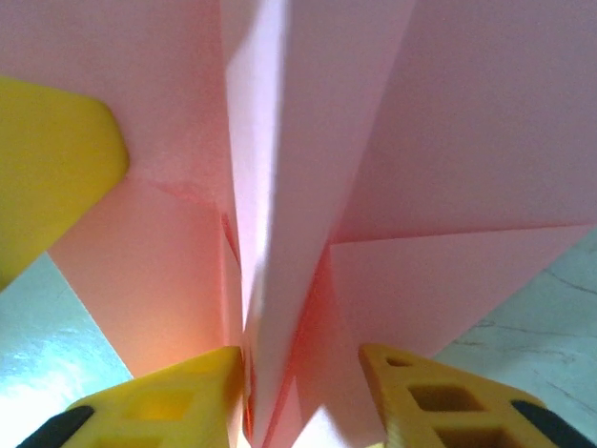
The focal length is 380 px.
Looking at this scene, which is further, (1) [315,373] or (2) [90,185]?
(1) [315,373]

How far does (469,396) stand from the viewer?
66 millimetres

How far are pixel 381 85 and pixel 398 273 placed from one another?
4.1cm

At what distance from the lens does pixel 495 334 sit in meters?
0.09

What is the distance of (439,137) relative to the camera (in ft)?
0.25

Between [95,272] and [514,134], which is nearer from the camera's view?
[514,134]

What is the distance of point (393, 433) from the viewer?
0.06m

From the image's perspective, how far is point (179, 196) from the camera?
90 millimetres

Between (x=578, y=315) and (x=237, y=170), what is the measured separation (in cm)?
8.2

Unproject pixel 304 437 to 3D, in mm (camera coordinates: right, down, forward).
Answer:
(2, 53, 92)

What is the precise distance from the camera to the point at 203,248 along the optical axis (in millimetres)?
95

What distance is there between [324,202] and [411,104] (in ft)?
0.09

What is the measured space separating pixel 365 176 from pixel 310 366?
4.6cm

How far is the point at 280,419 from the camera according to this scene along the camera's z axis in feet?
0.32

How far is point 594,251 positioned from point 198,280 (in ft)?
0.30

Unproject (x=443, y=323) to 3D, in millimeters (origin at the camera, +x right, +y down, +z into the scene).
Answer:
(34, 23, 88)

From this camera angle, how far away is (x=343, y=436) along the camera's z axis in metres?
0.08

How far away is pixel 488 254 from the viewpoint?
0.266 ft

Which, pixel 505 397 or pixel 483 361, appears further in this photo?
pixel 483 361

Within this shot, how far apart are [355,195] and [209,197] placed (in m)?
0.04

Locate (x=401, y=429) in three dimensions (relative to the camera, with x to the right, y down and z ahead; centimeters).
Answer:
(1.6, 3.1, 5.7)
